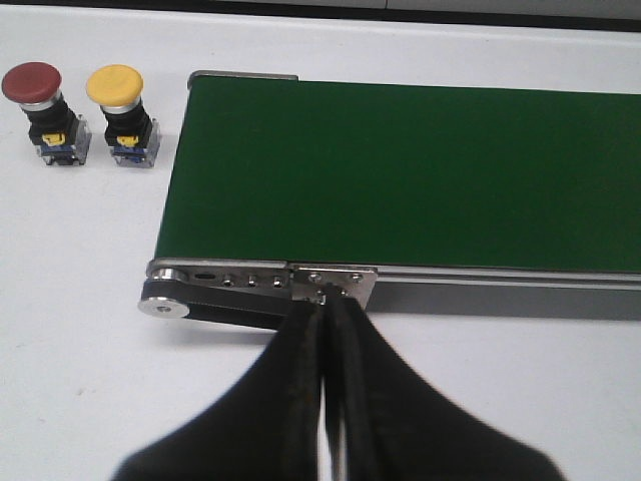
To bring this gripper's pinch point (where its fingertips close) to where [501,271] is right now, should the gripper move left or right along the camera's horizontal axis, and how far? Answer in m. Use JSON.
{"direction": "right", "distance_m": 0.106}

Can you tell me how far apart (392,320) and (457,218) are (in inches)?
3.43

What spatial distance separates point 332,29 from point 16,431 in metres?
0.428

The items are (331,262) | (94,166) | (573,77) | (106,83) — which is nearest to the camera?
(331,262)

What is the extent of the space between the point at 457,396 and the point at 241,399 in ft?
0.923

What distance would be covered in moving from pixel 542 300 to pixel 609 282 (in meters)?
0.064

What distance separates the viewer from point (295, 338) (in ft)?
0.299

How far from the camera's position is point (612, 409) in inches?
12.59

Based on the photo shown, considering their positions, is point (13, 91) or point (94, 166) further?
point (94, 166)

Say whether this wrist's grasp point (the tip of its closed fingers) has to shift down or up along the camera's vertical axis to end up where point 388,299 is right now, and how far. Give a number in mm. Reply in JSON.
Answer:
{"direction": "down", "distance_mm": 23}

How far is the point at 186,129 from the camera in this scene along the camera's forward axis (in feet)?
1.098

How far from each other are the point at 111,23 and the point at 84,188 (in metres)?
0.199

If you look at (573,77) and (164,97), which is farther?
(573,77)

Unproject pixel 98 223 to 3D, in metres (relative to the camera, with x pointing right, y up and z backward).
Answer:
(-0.165, -0.003, -0.369)

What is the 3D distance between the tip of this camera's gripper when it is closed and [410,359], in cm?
23.0

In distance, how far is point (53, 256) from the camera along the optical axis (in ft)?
1.159

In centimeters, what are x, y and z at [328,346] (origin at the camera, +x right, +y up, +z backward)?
(0.1, -2.6, -10.1)

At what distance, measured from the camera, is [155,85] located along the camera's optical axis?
1.472 feet

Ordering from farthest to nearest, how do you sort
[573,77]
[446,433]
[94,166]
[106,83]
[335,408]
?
[573,77]
[94,166]
[106,83]
[335,408]
[446,433]

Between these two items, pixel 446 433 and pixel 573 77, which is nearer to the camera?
pixel 446 433

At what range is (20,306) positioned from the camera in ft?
1.091

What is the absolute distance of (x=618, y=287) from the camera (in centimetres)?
30.1

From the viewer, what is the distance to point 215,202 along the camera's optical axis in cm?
30.3

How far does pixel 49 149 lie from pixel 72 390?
7.14 inches

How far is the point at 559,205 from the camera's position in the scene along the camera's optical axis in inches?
12.44

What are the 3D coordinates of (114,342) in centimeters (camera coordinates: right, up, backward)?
(-13.4, -7.9, -32.4)

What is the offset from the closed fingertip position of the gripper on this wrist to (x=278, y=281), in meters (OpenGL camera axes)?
(-0.024, -0.002, -0.170)
